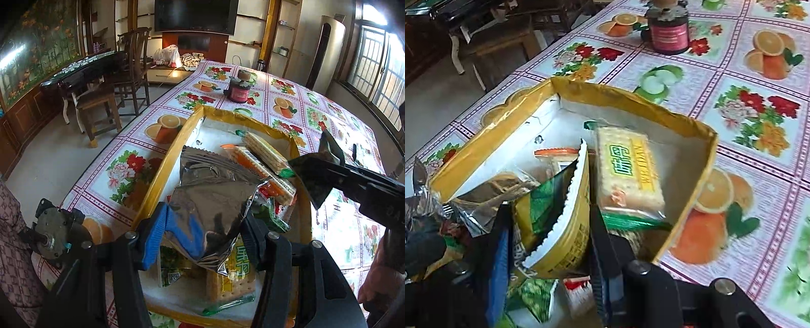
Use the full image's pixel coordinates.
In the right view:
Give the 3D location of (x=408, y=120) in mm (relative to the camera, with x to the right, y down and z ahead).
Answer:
(-1513, -313, 1812)

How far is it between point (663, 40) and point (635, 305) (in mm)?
344

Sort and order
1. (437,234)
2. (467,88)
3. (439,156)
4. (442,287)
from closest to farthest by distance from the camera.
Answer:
(442,287)
(437,234)
(439,156)
(467,88)

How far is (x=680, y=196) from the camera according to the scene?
225 mm

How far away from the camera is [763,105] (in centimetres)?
27.4

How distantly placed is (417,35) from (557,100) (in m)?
2.768

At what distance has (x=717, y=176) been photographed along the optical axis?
9.29 inches

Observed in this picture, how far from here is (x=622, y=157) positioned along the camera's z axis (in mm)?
216

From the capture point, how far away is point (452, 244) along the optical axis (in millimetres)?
178

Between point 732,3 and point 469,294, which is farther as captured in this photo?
point 732,3

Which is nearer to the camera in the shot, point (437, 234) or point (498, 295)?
point (498, 295)

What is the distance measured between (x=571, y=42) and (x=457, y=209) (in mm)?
330

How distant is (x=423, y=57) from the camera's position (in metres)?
2.271

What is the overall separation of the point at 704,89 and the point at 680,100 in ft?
0.114

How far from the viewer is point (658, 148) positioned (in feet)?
0.851

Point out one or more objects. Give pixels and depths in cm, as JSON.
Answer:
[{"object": "fruit-print tablecloth", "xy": [786, 84], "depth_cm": 28.5}, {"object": "yellow cardboard box", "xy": [687, 121], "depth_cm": 23.4}, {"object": "dark jar", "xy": [667, 28], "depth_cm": 33.2}]

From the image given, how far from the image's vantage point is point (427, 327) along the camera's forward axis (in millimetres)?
49

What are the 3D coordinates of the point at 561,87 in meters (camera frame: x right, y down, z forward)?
(-0.046, -0.079, 0.289)
